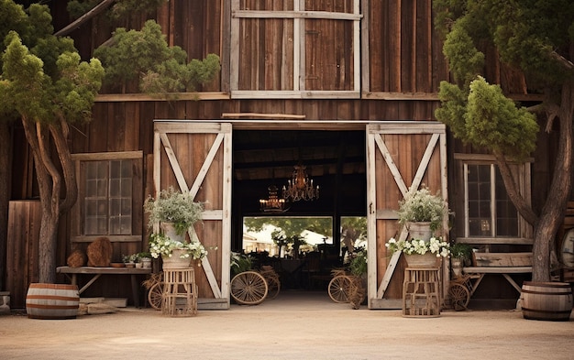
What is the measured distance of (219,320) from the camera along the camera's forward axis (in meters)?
11.9

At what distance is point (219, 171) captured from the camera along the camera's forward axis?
13.8 metres

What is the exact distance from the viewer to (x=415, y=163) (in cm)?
1400

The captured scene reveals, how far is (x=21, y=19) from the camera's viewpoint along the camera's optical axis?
12.5 m

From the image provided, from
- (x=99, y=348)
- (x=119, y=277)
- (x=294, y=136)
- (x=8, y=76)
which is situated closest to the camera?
(x=99, y=348)

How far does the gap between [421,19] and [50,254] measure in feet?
23.7

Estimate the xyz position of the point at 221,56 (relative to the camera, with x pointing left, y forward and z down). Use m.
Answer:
(1.09, 14.04, -2.06)

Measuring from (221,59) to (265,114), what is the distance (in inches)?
46.3

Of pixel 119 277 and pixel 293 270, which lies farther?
pixel 293 270

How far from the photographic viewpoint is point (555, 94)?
1311 cm

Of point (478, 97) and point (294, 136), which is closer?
point (478, 97)

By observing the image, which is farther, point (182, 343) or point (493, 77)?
point (493, 77)

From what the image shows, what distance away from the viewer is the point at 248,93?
13.9m

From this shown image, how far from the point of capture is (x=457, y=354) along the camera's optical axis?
7.96 metres

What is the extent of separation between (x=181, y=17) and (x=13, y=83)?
11.4 ft

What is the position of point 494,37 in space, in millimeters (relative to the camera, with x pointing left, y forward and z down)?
(-3120, 12648, -2149)

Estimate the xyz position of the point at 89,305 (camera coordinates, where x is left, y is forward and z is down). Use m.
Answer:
(3.05, 13.00, 1.94)

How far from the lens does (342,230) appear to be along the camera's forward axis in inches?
1463

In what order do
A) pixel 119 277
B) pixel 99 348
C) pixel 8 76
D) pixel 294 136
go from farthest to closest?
1. pixel 294 136
2. pixel 119 277
3. pixel 8 76
4. pixel 99 348

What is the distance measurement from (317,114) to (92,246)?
14.1 feet

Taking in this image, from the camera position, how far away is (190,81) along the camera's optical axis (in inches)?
534

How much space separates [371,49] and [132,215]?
16.1 ft

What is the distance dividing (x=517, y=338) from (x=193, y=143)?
6568 millimetres
